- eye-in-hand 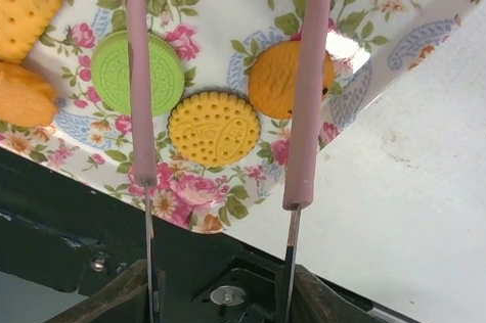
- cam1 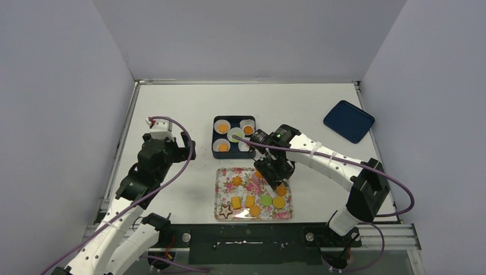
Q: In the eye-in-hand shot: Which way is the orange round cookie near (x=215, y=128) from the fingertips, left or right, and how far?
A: Left 0.3 cm.
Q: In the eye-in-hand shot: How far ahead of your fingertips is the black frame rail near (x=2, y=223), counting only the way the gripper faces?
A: 11.0 cm.
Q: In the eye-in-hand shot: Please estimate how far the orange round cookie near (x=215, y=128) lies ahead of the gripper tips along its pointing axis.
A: 10.3 cm.
